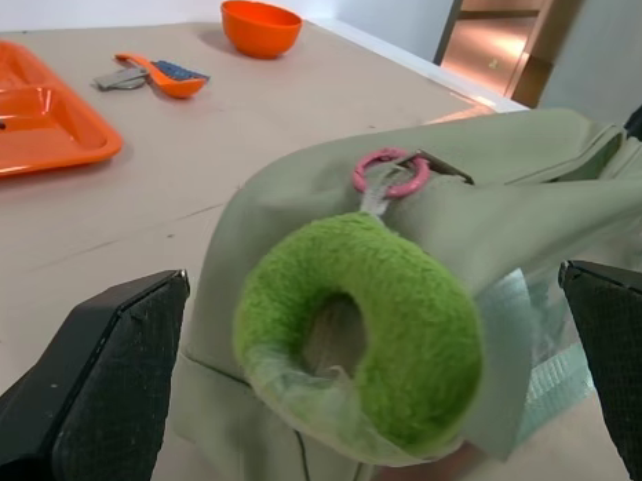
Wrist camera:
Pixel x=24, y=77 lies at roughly 49 cm from the camera.
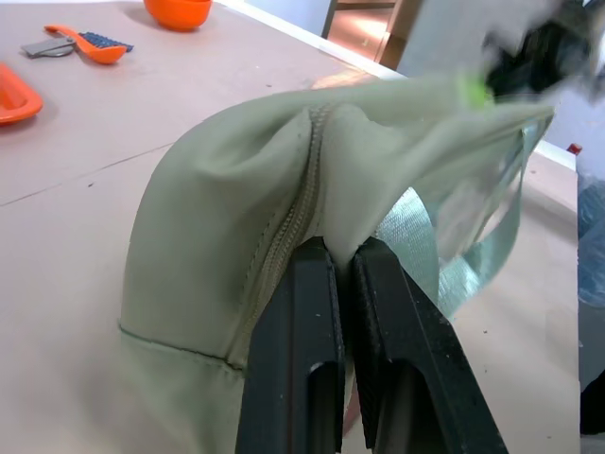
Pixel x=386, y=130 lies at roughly 10 cm from the camera.
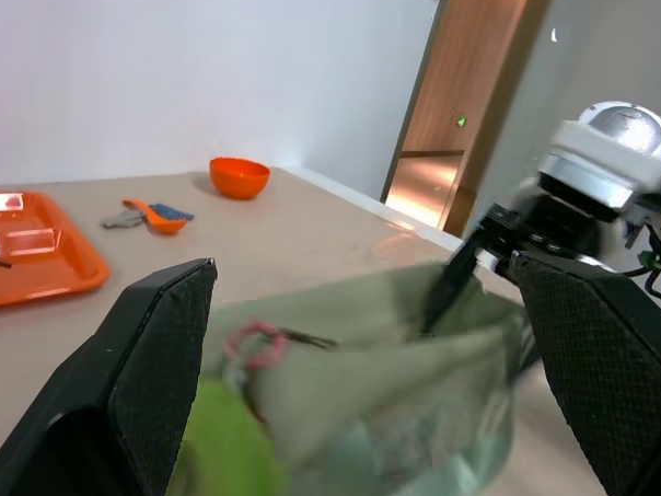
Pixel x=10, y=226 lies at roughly 48 cm from the camera.
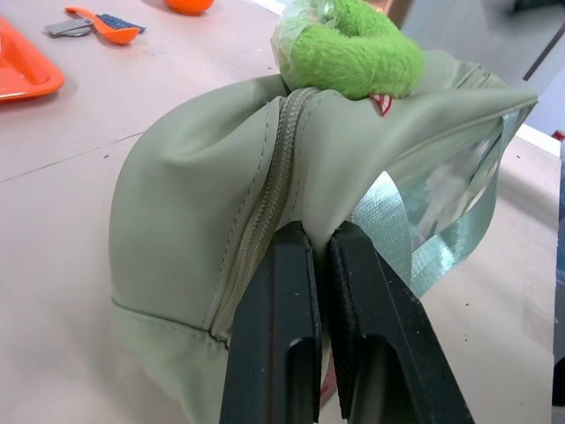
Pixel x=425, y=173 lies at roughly 14 cm from the camera.
